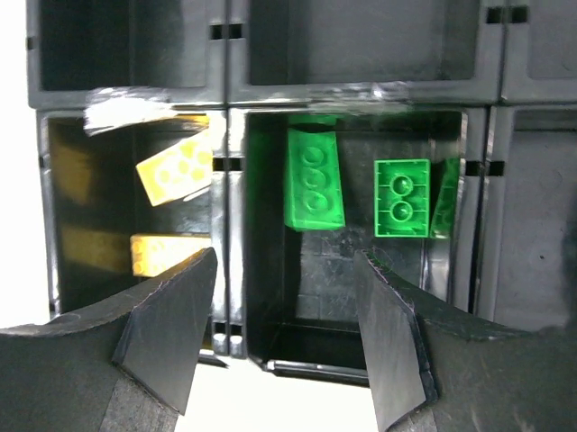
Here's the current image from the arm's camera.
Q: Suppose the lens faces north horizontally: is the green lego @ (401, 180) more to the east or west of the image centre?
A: East
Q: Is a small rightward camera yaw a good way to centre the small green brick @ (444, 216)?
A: Yes
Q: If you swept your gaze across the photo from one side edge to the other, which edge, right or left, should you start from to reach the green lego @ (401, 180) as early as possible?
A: Right
